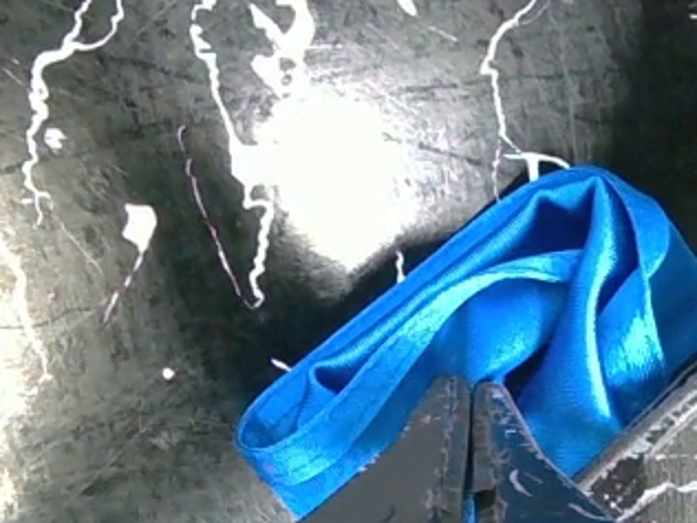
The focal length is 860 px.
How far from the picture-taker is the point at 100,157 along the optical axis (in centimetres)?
14.5

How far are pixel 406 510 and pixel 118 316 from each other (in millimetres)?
80

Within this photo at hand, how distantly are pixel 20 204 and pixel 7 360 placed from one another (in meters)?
0.03

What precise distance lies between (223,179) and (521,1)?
6.2cm

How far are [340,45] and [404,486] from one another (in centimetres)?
8.3

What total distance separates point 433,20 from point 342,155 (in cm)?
2.8

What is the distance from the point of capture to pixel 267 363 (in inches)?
6.22

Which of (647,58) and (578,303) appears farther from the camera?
(647,58)

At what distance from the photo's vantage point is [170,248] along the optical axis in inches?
5.93

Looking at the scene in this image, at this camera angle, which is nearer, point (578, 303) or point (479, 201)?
point (578, 303)

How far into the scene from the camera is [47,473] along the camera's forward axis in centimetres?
15.4

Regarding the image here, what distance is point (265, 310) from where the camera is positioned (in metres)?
0.16

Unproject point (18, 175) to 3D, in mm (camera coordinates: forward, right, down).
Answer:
(144, -51, -13)

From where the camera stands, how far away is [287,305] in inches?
6.17

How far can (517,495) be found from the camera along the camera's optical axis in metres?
0.09

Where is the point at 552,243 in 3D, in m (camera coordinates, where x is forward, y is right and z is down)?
(0.151, 0.037, -0.003)

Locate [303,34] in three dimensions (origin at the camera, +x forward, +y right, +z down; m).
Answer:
(0.148, -0.007, -0.038)

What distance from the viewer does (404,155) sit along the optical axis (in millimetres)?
156

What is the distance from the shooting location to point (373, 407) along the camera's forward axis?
5.63 inches

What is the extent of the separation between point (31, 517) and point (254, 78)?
0.08 metres
